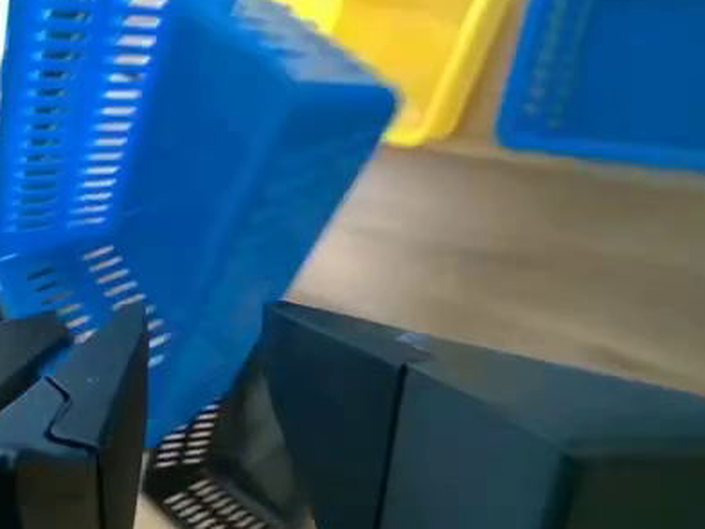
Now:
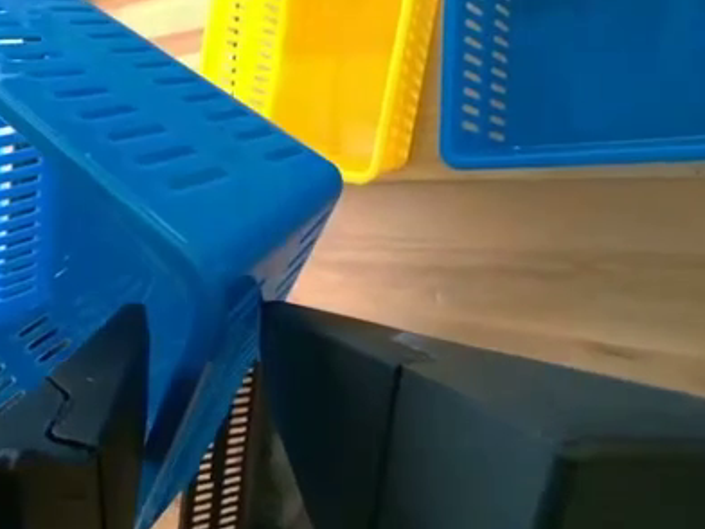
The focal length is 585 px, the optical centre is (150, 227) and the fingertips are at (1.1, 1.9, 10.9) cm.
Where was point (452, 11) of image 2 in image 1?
out of view
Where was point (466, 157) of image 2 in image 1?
[520, 136]
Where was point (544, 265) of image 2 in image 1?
[555, 258]
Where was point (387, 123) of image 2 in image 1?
[448, 87]
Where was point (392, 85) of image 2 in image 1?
[461, 49]
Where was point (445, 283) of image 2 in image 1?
[457, 263]
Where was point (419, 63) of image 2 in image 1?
[489, 35]
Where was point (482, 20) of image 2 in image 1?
out of view
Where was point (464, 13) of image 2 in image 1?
out of view
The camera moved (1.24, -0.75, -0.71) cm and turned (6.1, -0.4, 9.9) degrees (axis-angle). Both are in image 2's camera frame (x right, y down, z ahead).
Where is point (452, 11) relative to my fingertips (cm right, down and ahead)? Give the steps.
Match in image 1: out of view, so can't triangulate
Depth ≈ 25.1 cm
Right of the camera ≈ 13.1 cm
Down from the camera ≈ -9.4 cm
From the fingertips = (right, down, depth) - fingertips = (13.1, -9.4, 25.1) - (1.1, 1.9, 10.9) = (12.0, -11.3, 14.2) cm
Between the fingers? no
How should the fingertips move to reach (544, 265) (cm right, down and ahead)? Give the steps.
Match in image 1: (555, 258)
Lens distortion: too large to triangulate
Depth ≈ 28.8 cm
Right of the camera ≈ 19.6 cm
Down from the camera ≈ 1.9 cm
From the fingertips = (right, down, depth) - fingertips = (19.6, 1.9, 28.8) - (1.1, 1.9, 10.9) = (18.5, 0.0, 17.9) cm
Between the fingers? no
